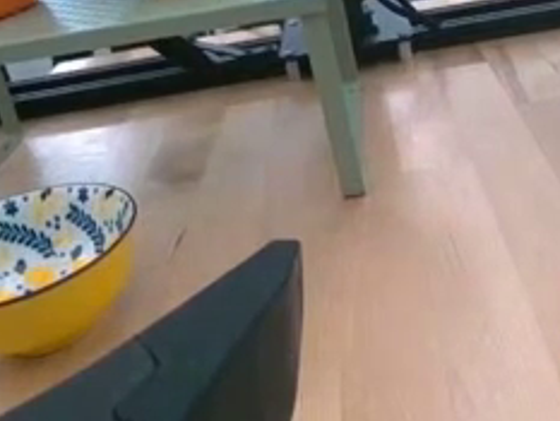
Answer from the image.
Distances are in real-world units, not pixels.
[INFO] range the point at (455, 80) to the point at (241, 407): 26.7 in
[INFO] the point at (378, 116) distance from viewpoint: 26.7 in
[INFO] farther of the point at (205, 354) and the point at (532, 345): The point at (532, 345)
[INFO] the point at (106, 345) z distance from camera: 18.0 in
